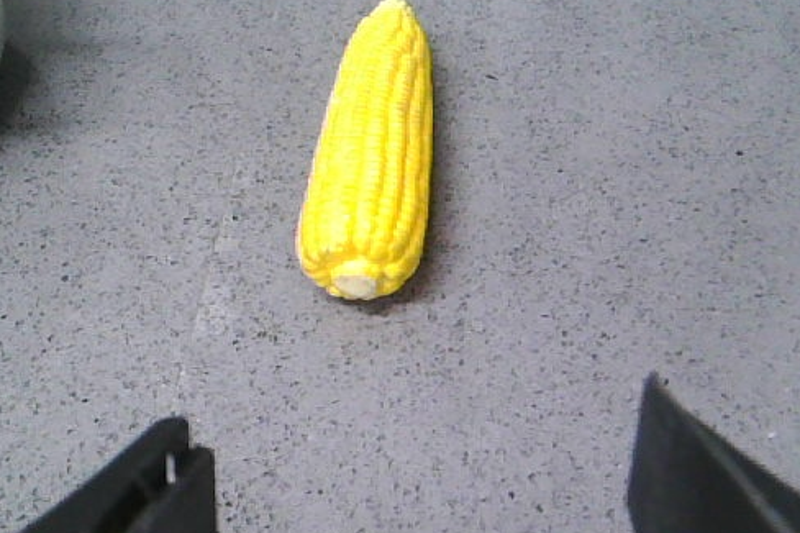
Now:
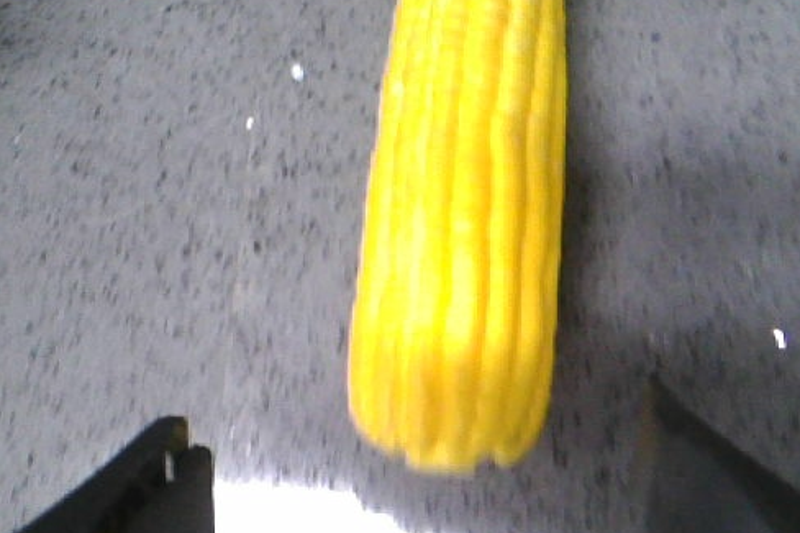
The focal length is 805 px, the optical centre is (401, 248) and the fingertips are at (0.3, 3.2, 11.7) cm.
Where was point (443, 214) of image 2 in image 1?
[360, 139]
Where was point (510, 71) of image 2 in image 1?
[400, 86]
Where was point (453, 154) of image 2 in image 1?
[367, 116]
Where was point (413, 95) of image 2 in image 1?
[345, 96]
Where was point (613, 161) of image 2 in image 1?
[464, 173]
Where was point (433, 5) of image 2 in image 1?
[358, 63]
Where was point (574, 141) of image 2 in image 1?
[440, 160]
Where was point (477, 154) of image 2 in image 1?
[381, 115]
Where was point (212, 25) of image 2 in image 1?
[218, 114]
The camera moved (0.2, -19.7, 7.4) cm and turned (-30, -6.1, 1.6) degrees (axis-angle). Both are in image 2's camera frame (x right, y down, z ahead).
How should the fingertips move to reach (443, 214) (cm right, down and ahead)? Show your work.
Same point in image 1: (360, 139)
Lens distortion: small
Corrected for the turn = (360, 139) rotated by (30, 6.1, -1.6) degrees = (438, -374)
Parallax in y = -374 - 214 = -588 px
Pixels from centre = -374 - 248 = -622 px
Depth = (focal length · move down - pixels from centre · move ahead) / parallax = (805 · (-19.7) - (-622) · 7.4) / (-588) = (-15858.5 - (-4602.8)) / (-588) = -11255.7 / (-588) = 19.1 cm
Right of the camera = (x - centre x) · depth / focal length = (443 - 401) · 19.1 / 805 = 1.0 cm
Down from the camera = (y - centre y) · depth / focal length = (214 - 248) · 19.1 / 805 = -0.8 cm
Offset = (right, down, depth) - fingertips = (1.0, -0.8, 19.1) - (0.3, 3.2, 11.7) = (0.7, -4.0, 7.4) cm
Would the fingertips close on that exact spot? no
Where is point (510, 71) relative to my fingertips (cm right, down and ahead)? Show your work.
Same point in image 1: (400, 86)
Lens distortion: small
Corrected for the turn = (400, 86) rotated by (30, 6.1, -1.6) degrees = (488, -466)
Parallax in y = -466 - 71 = -537 px
Pixels from centre = -466 - 248 = -714 px
Depth = (focal length · move down - pixels from centre · move ahead) / parallax = (805 · (-19.7) - (-714) · 7.4) / (-537) = (-15858.5 - (-5283.6)) / (-537) = -10574.9 / (-537) = 19.7 cm
Right of the camera = (x - centre x) · depth / focal length = (510 - 401) · 19.7 / 805 = 2.7 cm
Down from the camera = (y - centre y) · depth / focal length = (71 - 248) · 19.7 / 805 = -4.3 cm
Offset = (right, down, depth) - fingertips = (2.7, -4.3, 19.7) - (0.3, 3.2, 11.7) = (2.4, -7.5, 8.0) cm
Would the fingertips close on that exact spot? no
